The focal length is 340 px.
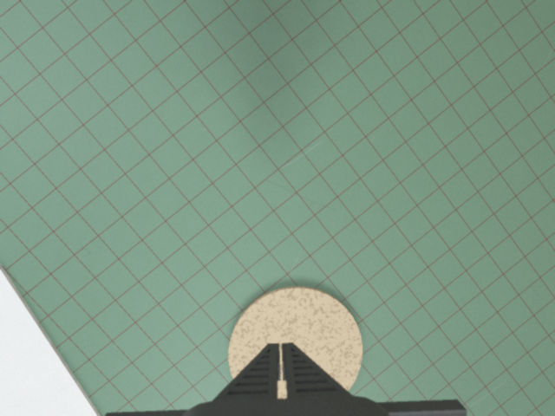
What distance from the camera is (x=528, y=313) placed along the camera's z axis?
242 millimetres

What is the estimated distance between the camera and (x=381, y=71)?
222 mm

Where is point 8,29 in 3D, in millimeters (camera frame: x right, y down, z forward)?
(-161, -107, 205)

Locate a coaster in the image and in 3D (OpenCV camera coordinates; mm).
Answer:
(303,327), at (17, 79, 227)

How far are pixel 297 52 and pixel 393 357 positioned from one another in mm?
214

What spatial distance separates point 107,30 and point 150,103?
0.162 ft

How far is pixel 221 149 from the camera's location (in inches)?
8.61

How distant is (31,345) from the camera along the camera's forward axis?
8.57 inches

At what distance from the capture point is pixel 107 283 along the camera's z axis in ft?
0.723

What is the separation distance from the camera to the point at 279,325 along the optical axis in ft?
0.742

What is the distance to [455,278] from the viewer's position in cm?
23.6

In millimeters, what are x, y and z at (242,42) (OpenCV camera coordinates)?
(-22, -104, 214)

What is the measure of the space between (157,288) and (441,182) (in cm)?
20.1

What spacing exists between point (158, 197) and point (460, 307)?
0.218 m

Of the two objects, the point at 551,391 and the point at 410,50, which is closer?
the point at 410,50

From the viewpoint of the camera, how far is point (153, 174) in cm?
21.7

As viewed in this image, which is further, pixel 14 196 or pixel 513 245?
pixel 513 245
